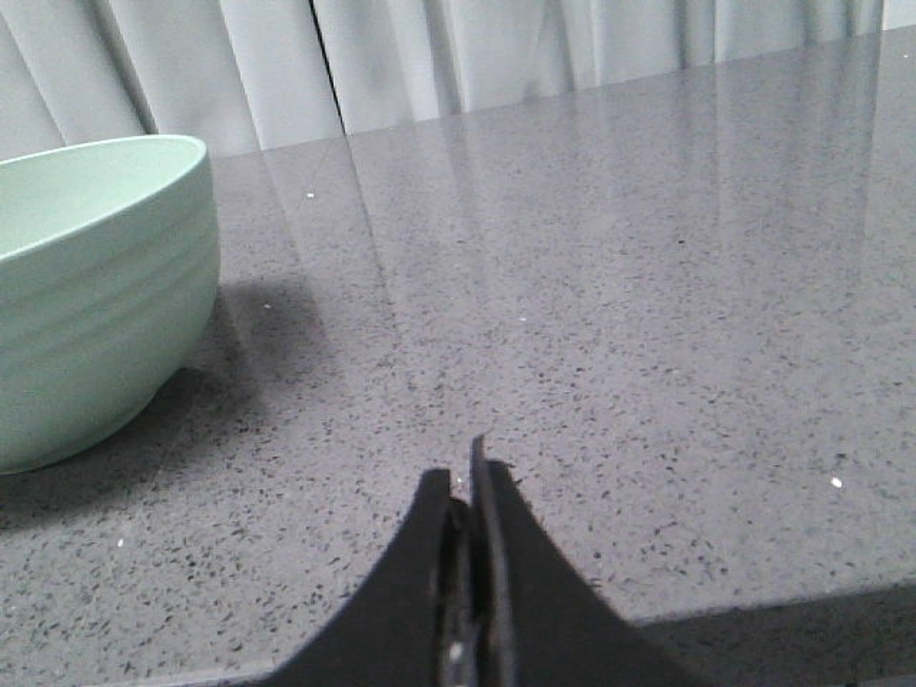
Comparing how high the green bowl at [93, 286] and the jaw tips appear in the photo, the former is higher.
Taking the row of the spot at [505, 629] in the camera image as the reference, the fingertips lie above it.
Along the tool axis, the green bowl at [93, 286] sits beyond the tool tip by 12.3 centimetres.
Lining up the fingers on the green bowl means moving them 12.2 centimetres left and 0.2 centimetres up.
